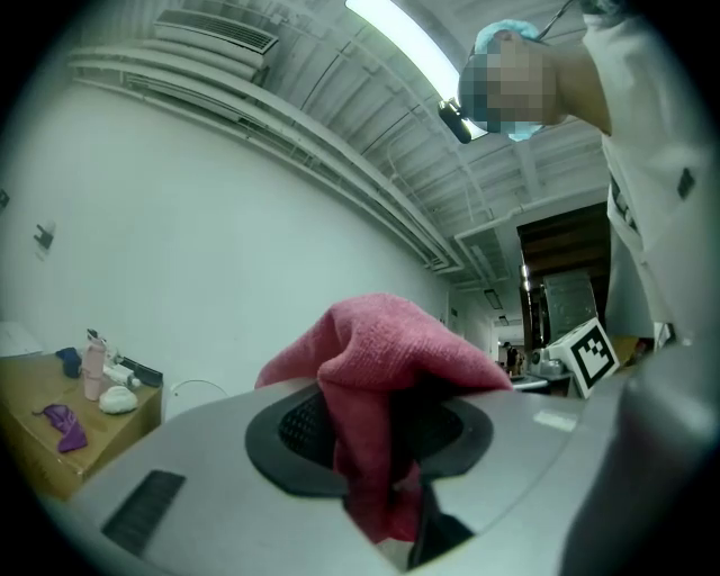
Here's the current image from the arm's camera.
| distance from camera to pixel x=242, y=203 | 104 cm. |
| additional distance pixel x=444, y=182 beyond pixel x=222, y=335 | 64 cm. |
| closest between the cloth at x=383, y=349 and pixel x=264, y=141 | The cloth at x=383, y=349. |
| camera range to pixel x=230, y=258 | 95 cm. |
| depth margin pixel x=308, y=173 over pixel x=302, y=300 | 21 cm. |
